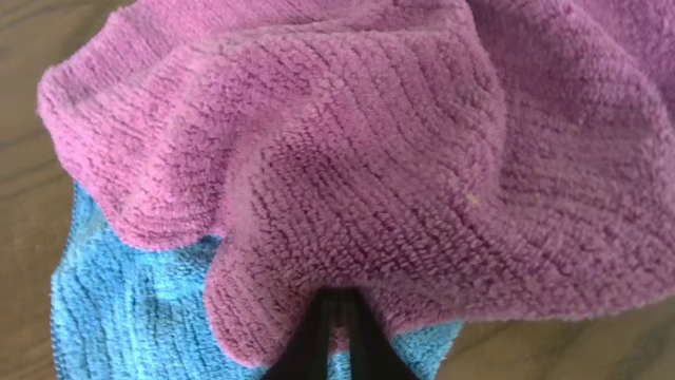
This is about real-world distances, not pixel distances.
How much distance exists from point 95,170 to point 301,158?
9.9cm

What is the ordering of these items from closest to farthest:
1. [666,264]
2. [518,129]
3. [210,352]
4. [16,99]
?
[666,264] < [518,129] < [210,352] < [16,99]

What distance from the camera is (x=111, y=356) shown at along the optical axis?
0.476 ft

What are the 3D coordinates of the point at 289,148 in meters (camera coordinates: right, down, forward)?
(-0.013, -0.012, 0.100)

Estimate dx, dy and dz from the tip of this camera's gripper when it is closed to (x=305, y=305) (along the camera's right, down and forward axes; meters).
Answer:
(-0.009, 0.000, 0.008)

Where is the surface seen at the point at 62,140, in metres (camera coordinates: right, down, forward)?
(-0.119, -0.021, 0.148)

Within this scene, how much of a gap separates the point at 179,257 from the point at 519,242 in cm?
12.9

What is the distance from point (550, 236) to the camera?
8.9 centimetres

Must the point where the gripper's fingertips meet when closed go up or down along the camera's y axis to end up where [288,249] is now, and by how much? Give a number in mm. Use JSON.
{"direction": "up", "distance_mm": 17}

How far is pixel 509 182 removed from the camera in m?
0.10

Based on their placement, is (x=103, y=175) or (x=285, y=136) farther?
(x=103, y=175)

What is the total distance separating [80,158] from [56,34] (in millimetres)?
100

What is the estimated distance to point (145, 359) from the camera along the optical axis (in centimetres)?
14.2

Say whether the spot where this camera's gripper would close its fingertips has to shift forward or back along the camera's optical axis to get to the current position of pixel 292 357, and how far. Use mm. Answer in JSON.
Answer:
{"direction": "back", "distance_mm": 35}

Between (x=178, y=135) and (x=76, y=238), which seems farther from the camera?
(x=76, y=238)

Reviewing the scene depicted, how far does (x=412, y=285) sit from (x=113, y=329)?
0.442 feet

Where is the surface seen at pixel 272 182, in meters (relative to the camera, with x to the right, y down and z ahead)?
(-0.018, -0.002, 0.101)

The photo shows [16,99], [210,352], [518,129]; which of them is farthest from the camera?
[16,99]

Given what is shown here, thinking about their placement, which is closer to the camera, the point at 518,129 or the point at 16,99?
the point at 518,129

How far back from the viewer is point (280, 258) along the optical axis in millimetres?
100

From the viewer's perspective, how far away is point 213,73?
10.7 centimetres

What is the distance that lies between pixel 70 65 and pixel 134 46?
0.103ft

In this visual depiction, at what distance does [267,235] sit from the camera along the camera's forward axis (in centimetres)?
10.0

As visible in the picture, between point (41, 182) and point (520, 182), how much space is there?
0.22m

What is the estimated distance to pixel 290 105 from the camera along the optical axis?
0.10 metres

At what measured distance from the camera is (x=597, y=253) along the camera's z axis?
0.285 ft

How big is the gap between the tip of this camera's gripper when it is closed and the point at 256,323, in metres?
0.03
